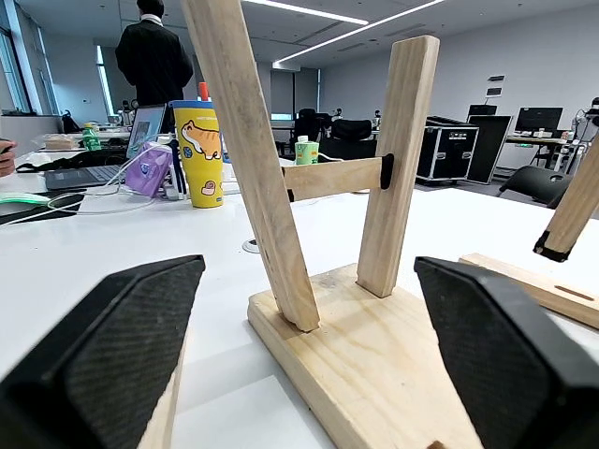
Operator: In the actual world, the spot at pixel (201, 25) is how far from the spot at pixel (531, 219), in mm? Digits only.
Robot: 655
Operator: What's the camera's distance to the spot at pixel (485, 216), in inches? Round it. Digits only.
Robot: 23
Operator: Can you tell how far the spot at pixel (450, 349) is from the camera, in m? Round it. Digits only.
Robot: 0.08
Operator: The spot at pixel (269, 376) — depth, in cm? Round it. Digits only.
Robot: 20
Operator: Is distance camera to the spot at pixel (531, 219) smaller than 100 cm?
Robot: yes
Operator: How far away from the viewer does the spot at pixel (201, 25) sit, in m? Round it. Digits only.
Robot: 0.14
